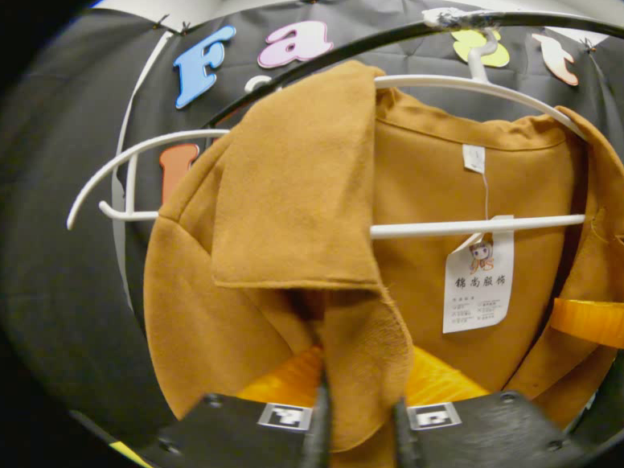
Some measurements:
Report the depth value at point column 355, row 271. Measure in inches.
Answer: The camera is 3.3 inches from point column 355, row 271.
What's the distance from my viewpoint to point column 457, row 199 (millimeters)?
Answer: It's 114 millimeters away.
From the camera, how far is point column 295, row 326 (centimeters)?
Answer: Approximately 12.3 centimeters.
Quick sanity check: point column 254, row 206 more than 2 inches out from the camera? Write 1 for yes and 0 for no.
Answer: 1
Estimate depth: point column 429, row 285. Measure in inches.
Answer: 4.7 inches from the camera.
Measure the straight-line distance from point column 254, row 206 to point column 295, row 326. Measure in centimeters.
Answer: Around 7.1 centimeters.
